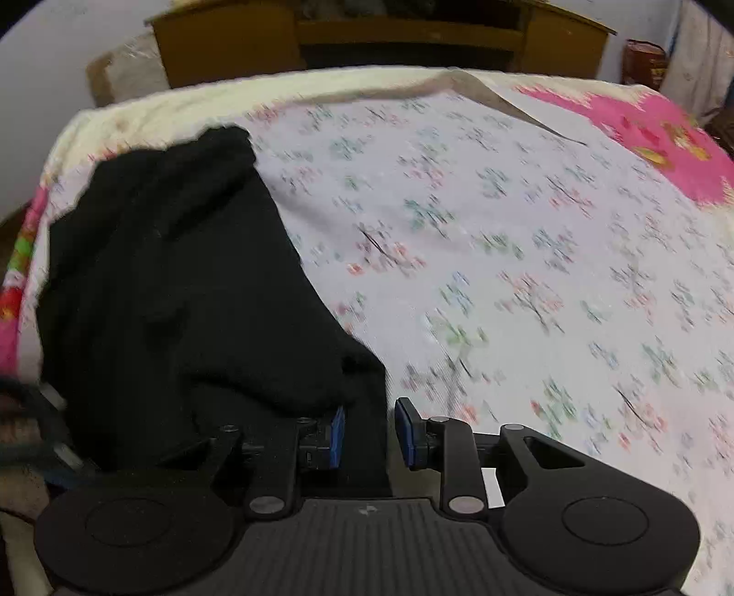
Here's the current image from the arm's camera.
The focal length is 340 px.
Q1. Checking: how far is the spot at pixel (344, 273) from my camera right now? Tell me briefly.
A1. The spot at pixel (344, 273) has a depth from the camera of 198 mm.

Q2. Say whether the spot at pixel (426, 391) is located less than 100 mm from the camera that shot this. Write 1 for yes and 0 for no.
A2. 0

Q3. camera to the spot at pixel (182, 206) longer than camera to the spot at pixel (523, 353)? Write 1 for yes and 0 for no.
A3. 1

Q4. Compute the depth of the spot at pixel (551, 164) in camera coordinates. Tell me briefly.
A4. From the lens, the spot at pixel (551, 164) is about 267 mm away.

